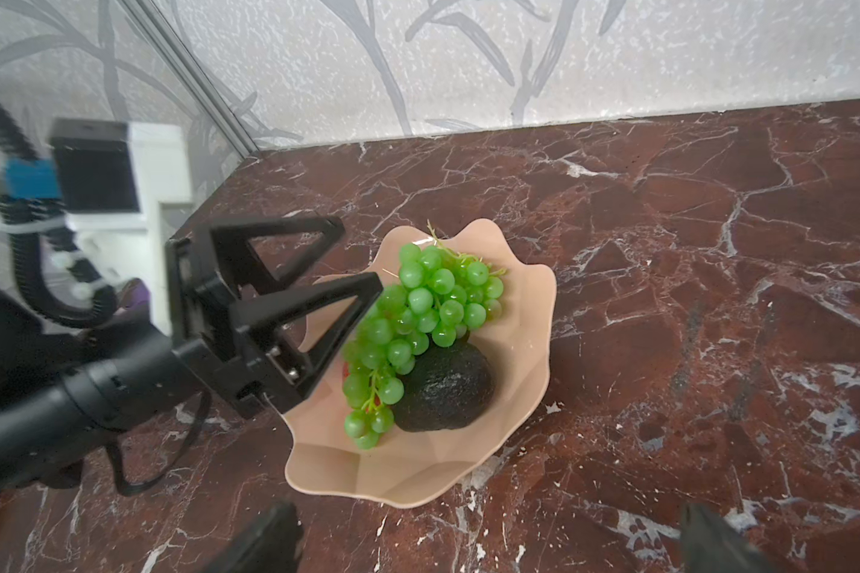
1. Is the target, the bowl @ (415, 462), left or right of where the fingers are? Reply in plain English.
Should be left.
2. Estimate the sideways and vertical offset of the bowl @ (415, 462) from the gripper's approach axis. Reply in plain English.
Go 4.8 cm left and 16.0 cm down.
